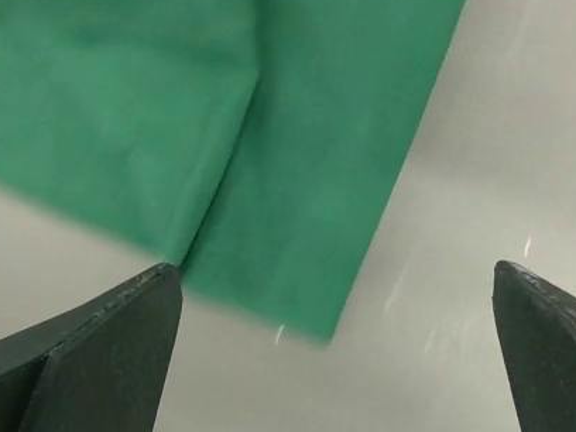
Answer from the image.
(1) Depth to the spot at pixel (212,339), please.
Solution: About 27.5 cm
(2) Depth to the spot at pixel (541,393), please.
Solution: About 10.9 cm
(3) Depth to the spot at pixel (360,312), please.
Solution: About 24.7 cm
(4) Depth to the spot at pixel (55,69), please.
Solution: About 26.1 cm
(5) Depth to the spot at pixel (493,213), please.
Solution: About 22.1 cm
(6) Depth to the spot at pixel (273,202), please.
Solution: About 24.6 cm
